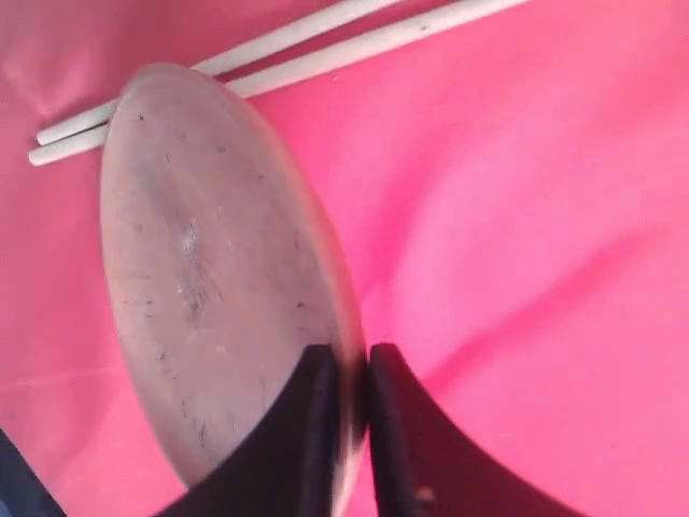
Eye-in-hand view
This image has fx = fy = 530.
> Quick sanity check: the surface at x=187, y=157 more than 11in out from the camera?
no
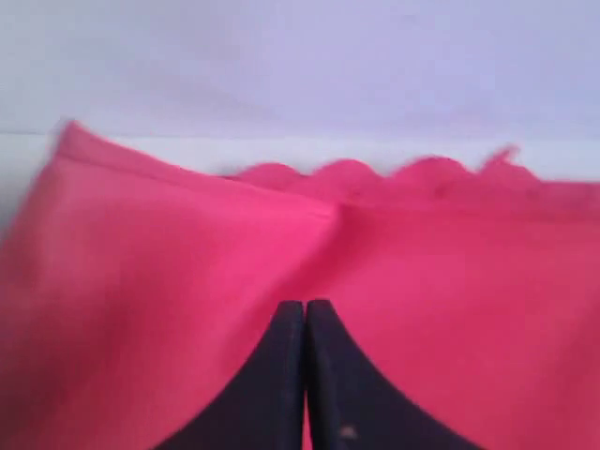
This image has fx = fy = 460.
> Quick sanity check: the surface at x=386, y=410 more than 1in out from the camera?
yes
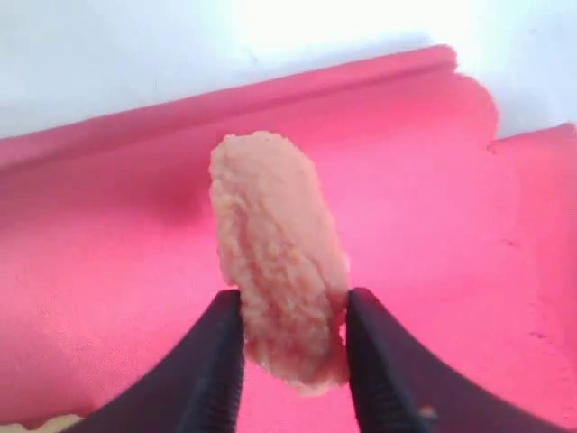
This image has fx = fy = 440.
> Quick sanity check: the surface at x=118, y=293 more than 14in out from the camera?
no
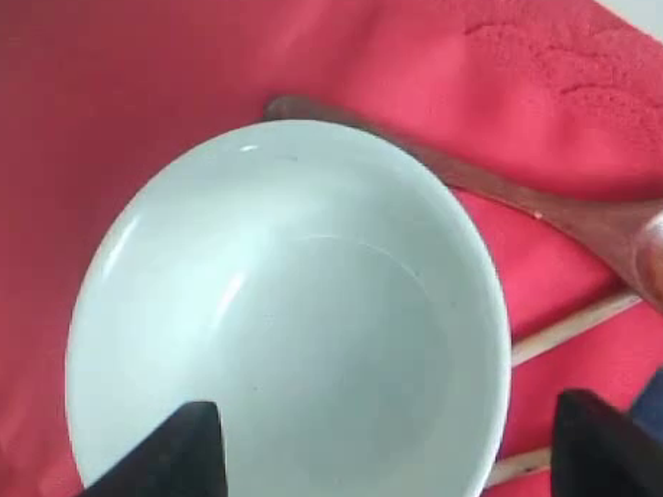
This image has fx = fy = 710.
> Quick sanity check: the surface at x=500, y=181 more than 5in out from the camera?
yes
